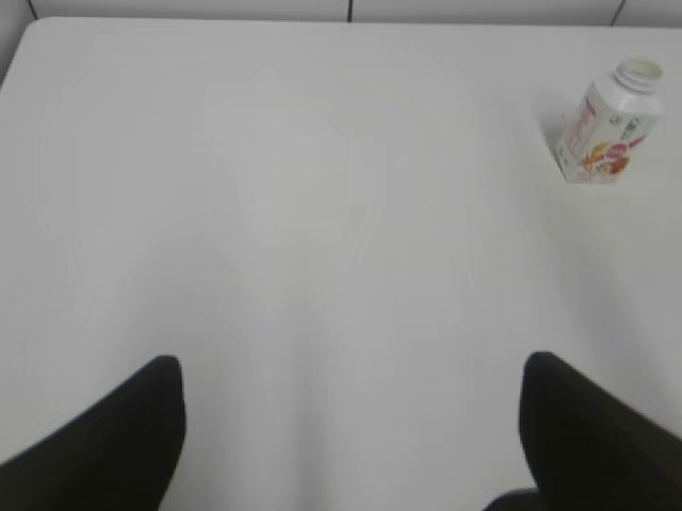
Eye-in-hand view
the depth at point (664, 50)?
59.3 centimeters.
What's the camera depth reading for the single bottle at (609, 137)?
40.9 centimeters.
If I'm looking through this camera, how far away is point (448, 65)?
55.1 centimeters.
What's the camera's distance to point (48, 494)?
7.0 centimeters.
Give me the depth of point (460, 269).
38.9 centimeters.
